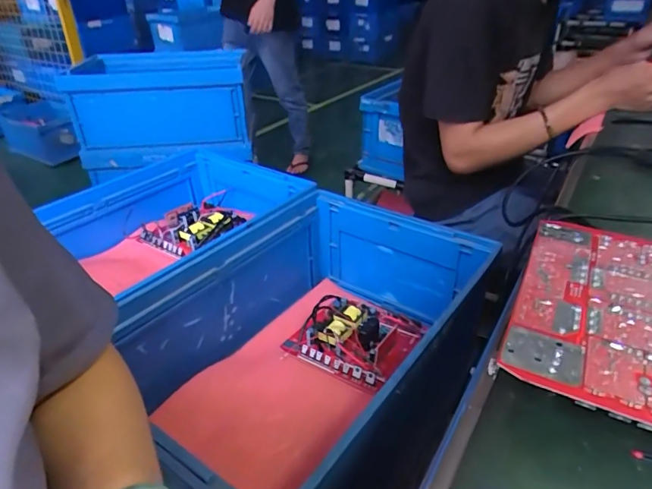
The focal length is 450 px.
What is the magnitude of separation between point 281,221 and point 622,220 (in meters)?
0.505

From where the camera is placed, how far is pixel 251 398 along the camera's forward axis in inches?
27.53

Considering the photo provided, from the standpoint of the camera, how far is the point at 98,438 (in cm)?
28.8

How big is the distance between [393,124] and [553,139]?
1.911ft

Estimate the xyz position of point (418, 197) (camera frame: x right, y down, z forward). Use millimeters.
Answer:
(209, -105, 1008)

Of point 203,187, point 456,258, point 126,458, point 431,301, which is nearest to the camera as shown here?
point 126,458

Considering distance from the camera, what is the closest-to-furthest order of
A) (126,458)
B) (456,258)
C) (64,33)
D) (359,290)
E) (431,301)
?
(126,458), (456,258), (431,301), (359,290), (64,33)

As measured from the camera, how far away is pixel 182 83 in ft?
4.478

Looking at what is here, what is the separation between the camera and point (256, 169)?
3.034 ft

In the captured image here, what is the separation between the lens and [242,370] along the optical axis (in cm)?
73.1

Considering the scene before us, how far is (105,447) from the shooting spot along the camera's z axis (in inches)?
11.26

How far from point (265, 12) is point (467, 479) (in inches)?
68.20

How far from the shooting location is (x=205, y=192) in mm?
1050

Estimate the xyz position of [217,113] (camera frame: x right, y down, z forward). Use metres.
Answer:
(-0.324, -0.389, 1.336)

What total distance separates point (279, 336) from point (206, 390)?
0.151m

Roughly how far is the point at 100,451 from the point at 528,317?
288mm

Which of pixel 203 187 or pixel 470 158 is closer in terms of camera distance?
pixel 470 158

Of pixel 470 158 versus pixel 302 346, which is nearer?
pixel 302 346

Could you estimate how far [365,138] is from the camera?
141.4 cm

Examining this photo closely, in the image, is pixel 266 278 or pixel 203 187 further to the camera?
pixel 203 187

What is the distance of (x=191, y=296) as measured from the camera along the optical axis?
68.0 centimetres

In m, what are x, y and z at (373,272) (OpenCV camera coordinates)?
(0.091, 0.055, 0.866)

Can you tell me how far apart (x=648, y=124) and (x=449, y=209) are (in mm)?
385
